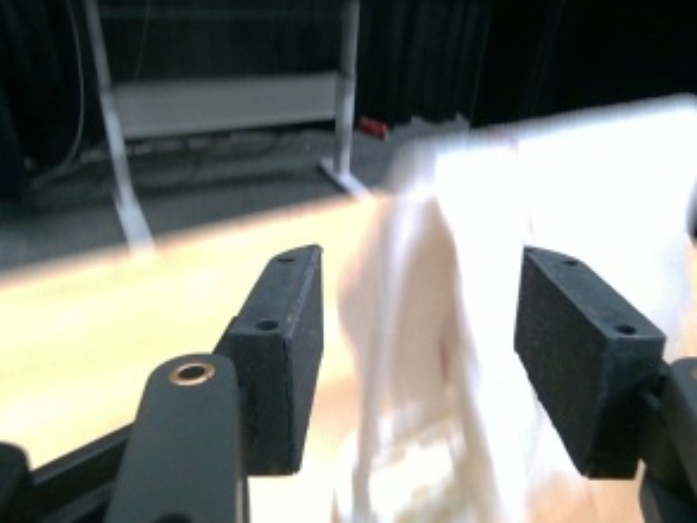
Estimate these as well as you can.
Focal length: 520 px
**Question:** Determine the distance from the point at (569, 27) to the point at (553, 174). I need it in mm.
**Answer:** 1383 millimeters.

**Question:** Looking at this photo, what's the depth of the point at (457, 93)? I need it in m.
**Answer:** 2.545 meters.

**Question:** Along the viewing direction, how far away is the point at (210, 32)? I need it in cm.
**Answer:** 179.5 centimeters.

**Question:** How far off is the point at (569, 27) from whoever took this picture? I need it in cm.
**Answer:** 131.5 centimeters.

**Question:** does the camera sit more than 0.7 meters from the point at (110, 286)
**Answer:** No.

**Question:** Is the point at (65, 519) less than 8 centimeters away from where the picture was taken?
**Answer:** Yes.

